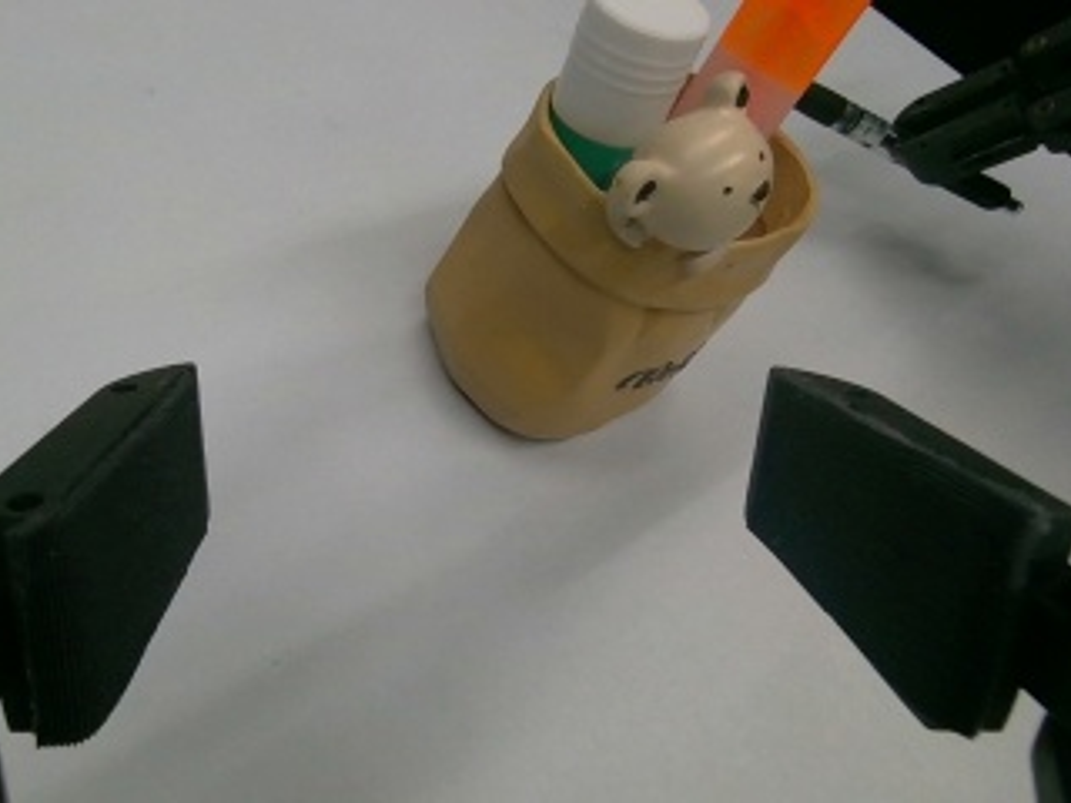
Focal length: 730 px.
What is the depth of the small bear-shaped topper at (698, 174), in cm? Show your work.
Physical size ≈ 2.5 cm
Edges: (655, 131), (749, 225)
Apparent size = √((749 - 655)² + (225 - 131)²) = 133 px
Depth = focal length · physical size / apparent size = 730 · 2.5 / 133 = 13.7 cm
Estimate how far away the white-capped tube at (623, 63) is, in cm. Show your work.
Physical size ≈ 2.4 cm
Edges: (570, 43), (680, 84)
Apparent size = √((680 - 570)² + (84 - 43)²) = 117 px
Depth = focal length · physical size / apparent size = 730 · 2.4 / 117 = 15.0 cm
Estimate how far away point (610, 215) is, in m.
0.149
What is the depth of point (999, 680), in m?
0.070
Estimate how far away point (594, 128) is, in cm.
15.7
